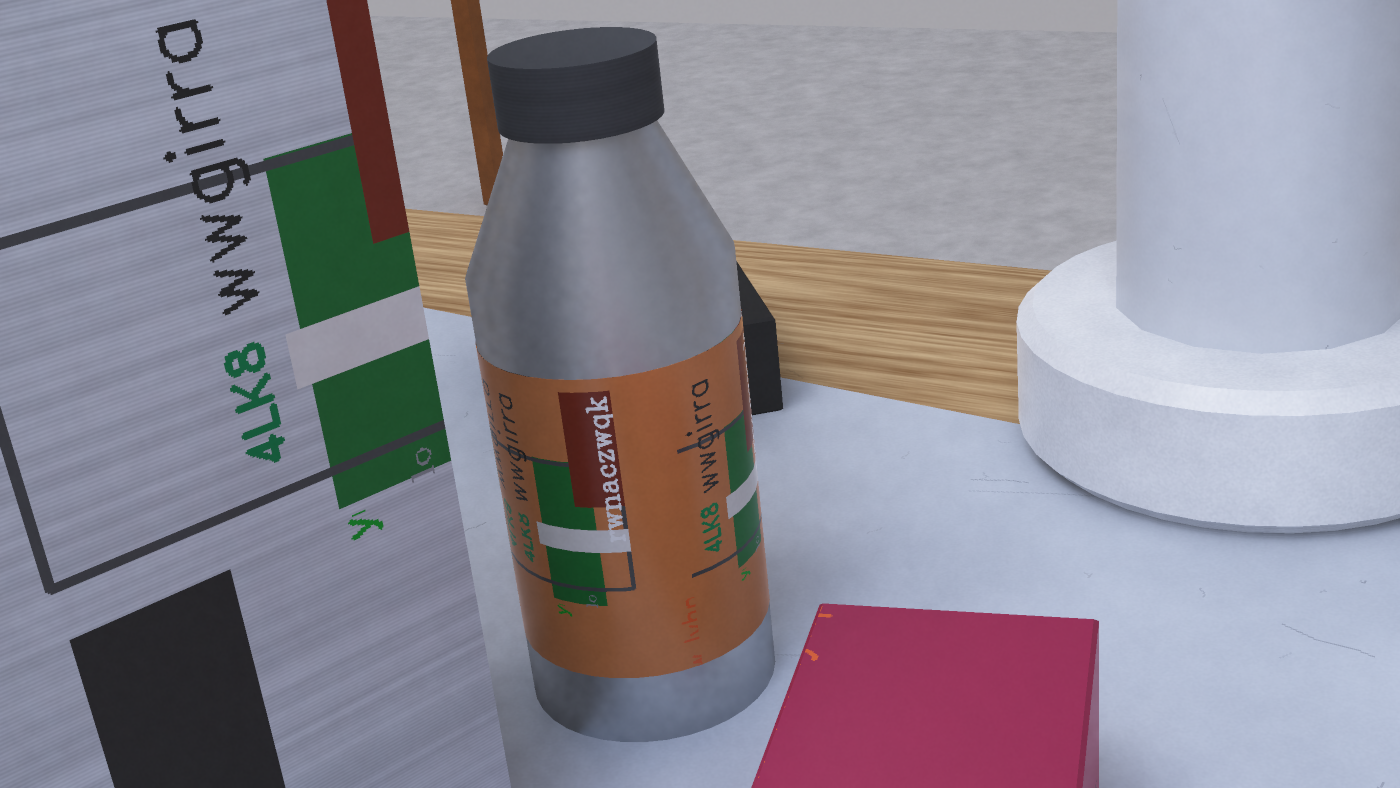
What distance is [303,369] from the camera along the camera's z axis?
236 millimetres

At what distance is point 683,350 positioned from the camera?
29.2cm

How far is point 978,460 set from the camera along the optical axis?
41.4 centimetres

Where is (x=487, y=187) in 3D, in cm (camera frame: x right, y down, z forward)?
(-48.8, -47.4, 379.5)

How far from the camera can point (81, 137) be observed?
206 millimetres

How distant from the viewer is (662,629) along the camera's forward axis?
312 millimetres

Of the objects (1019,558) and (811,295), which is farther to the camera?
(811,295)

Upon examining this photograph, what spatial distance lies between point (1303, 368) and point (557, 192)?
0.583 ft

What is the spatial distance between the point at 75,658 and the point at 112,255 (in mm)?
55

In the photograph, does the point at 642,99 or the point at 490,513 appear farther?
the point at 490,513

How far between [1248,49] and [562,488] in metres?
0.17

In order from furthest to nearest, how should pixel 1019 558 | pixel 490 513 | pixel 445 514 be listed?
pixel 490 513
pixel 1019 558
pixel 445 514

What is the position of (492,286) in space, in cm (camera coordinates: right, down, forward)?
(-3.7, -1.9, 29.2)

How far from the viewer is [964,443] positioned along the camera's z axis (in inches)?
16.67

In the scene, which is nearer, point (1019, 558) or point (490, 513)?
point (1019, 558)

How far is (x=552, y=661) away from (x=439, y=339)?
221 mm

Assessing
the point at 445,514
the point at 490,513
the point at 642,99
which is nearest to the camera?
the point at 445,514

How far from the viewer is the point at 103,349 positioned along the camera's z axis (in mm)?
215

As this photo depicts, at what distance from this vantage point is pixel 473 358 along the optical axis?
0.51 meters

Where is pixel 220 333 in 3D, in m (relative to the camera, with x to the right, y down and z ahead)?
(-0.065, -0.008, 0.226)

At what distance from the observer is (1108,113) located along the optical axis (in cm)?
399.4

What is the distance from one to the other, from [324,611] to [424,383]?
37 mm

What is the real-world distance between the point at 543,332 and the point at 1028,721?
105 mm
